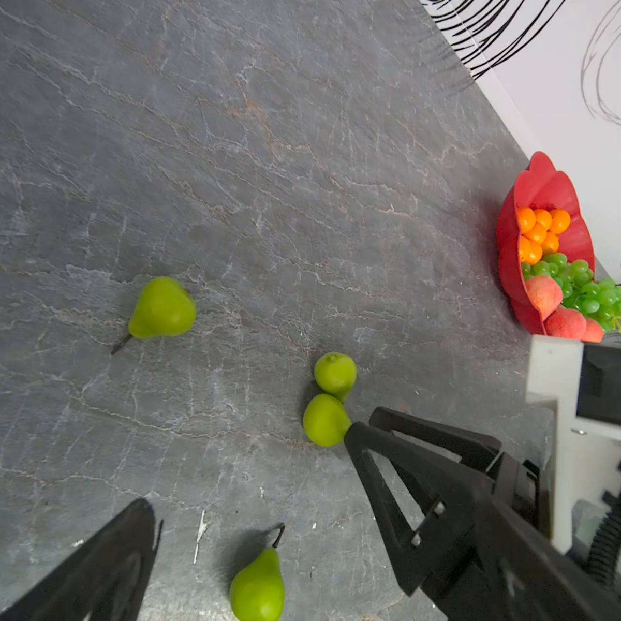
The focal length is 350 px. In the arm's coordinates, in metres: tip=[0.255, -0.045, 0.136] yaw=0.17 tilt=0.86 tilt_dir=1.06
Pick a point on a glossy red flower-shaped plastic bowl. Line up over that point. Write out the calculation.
Glossy red flower-shaped plastic bowl: pixel (509, 252)
Where the gripper would land: (178, 444)
Gap right in the image ≈ 0.341 m
Gap up in the image ≈ 0.163 m
Image right, in the arm's axes = (cos(yaw), sin(yaw)) = (cos(0.17), sin(0.17)) = (0.986, 0.169)
Image up, in the arm's axes = (-sin(yaw), cos(yaw)) = (-0.169, 0.986)
Move = gap right · image right + gap up · image up = 0.341 · (0.986, 0.169) + 0.163 · (-0.169, 0.986) = (0.309, 0.218) m
Target = tip + move = (0.255, -0.045) + (0.309, 0.218) = (0.564, 0.173) m
Distance to move = √(0.309² + 0.218²) = 0.378 m
Lined up already (within 0.02 m)? 0.378 ≥ 0.02, so no
